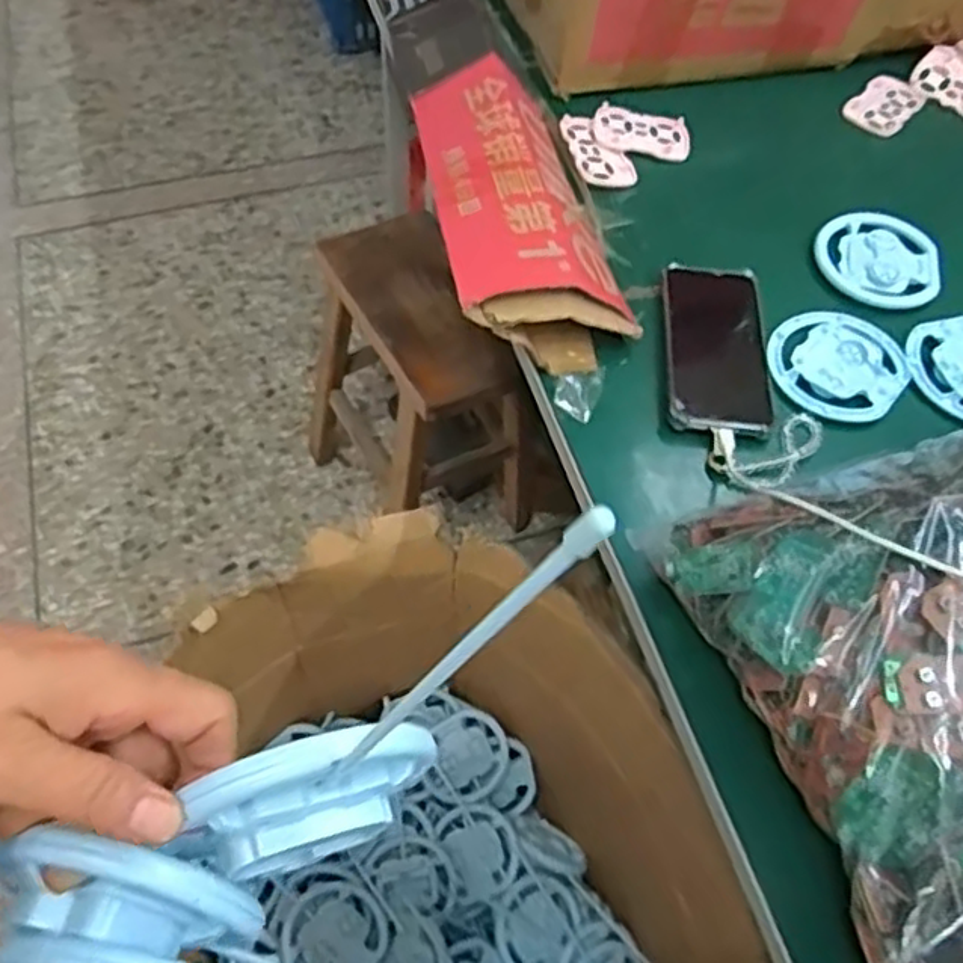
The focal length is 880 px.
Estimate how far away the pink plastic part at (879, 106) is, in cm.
87.8
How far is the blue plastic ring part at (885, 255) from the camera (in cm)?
74.6
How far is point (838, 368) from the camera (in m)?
0.68
